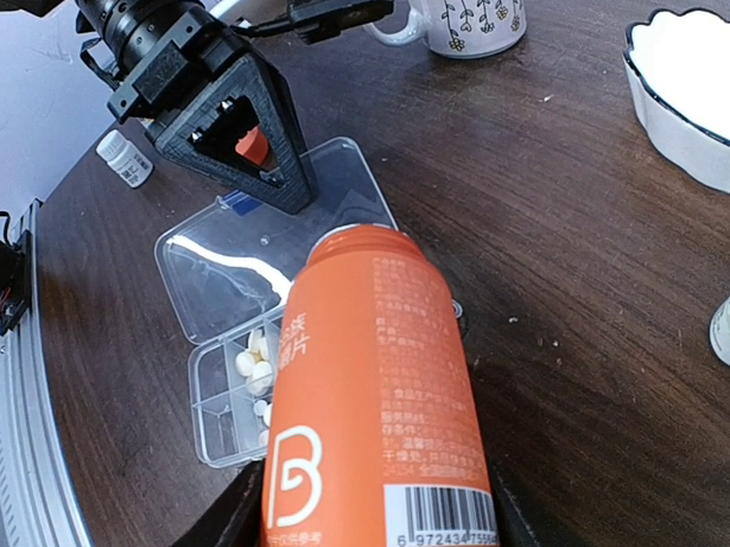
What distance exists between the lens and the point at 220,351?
20.2 centimetres

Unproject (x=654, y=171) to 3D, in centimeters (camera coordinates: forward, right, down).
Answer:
(17.0, 15.3, -5.3)

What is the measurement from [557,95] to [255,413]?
25.4 cm

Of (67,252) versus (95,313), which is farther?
(67,252)

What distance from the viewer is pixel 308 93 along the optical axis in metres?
0.32

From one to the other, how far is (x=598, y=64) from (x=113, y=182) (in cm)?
49.5

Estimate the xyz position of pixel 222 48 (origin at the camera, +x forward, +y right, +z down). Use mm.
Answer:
(154, -65, -101)

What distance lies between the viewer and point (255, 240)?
0.675ft

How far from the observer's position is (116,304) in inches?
10.98

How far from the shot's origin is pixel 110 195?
0.39 metres

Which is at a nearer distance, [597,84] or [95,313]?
[597,84]

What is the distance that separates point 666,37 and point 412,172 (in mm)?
186

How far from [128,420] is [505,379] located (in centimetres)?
22.4

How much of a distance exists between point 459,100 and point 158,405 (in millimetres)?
274

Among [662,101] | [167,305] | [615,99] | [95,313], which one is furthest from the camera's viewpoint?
[95,313]

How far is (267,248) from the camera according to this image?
0.21 m

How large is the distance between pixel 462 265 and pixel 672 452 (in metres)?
0.13

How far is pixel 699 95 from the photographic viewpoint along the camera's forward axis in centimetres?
15.0

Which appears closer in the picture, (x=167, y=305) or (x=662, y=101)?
(x=662, y=101)

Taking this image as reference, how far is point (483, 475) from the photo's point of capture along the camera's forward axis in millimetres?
73

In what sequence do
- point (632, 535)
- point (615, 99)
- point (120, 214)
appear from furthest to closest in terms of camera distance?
point (120, 214) → point (615, 99) → point (632, 535)

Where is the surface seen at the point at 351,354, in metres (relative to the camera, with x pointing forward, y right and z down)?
(0.083, -0.003, 0.017)

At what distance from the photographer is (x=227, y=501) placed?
0.235ft
